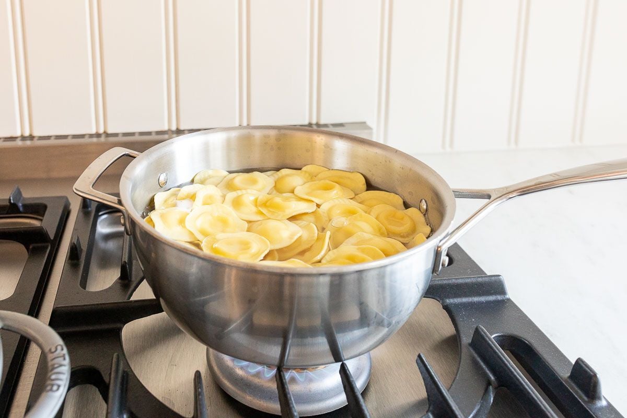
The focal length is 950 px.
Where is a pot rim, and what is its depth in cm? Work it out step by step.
Pixel: (294, 270)
Edges: (122, 198), (452, 218)
Size in the image = sqrt((452 - 122)^2 + (218 - 198)^2) = 331 px
Actual size ≈ 25.0 cm
Depth = focal length * actual size / size in the image = 950 * 25.0 / 331 = 71.8 cm
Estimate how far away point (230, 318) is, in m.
0.70
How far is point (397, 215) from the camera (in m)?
0.86
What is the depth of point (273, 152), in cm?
92.7
